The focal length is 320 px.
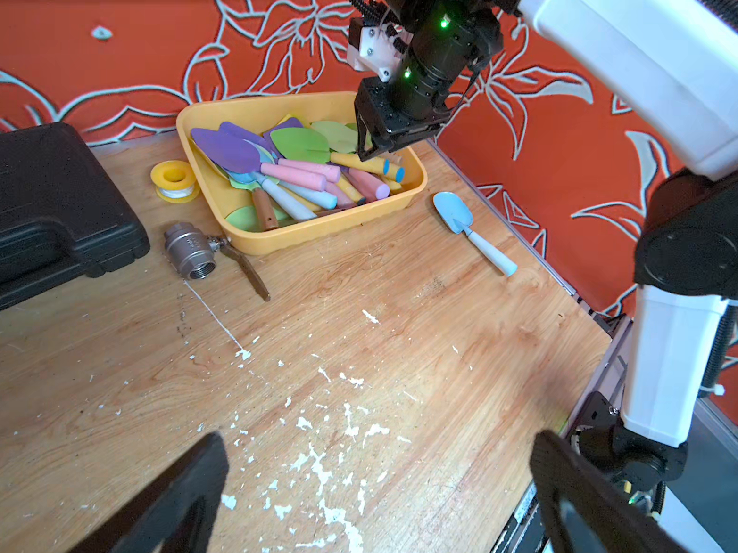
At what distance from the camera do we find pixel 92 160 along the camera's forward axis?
0.394 m

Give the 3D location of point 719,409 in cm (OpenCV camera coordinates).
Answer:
(65.2, 23.1, 57.7)

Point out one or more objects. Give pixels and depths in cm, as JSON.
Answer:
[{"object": "heaped coloured shovels", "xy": [298, 173], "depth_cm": 49.4}]

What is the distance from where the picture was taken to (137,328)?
1.247ft

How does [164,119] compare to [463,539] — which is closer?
[463,539]

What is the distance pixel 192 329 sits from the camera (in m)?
0.396

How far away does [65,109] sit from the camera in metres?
0.441

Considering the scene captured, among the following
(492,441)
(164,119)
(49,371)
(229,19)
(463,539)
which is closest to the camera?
(49,371)

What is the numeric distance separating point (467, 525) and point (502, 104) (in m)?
0.687

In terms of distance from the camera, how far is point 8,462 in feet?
0.987

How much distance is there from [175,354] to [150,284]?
0.095 meters

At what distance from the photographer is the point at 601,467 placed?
0.413 m

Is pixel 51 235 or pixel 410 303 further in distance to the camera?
pixel 410 303

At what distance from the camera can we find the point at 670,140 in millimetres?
230

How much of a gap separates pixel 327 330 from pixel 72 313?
29.0 centimetres

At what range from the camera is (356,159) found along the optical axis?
538 millimetres

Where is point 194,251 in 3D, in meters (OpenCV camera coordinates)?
(-0.215, -0.030, 0.398)

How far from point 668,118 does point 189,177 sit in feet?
1.775
